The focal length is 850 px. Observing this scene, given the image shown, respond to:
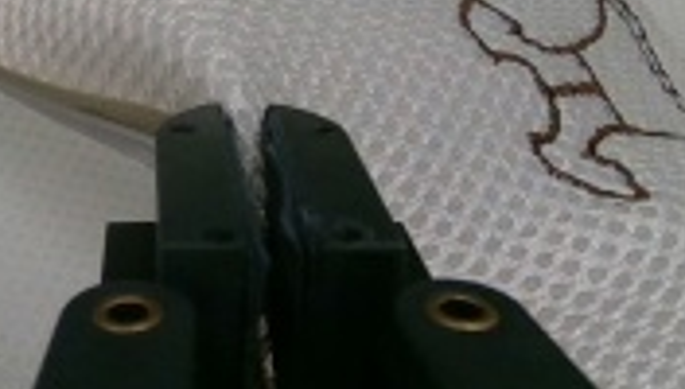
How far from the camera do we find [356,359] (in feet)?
0.263

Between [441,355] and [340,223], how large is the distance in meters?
0.017

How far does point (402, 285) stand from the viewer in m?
0.080

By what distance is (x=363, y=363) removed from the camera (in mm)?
80

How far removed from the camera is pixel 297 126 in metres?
0.099

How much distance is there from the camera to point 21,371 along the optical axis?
16.5 cm

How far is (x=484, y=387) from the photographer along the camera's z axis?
6.5cm

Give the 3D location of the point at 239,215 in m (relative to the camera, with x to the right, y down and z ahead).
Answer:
(-0.010, 0.002, 0.081)

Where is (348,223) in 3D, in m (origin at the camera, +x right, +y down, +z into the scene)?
(0.000, 0.003, 0.080)

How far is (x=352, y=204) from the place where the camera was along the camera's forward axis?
0.084 m

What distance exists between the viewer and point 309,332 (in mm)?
79

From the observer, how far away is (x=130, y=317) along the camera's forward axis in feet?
0.233

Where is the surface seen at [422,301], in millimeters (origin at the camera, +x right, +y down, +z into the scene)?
(6, 9, 74)

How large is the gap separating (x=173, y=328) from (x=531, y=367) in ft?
0.089
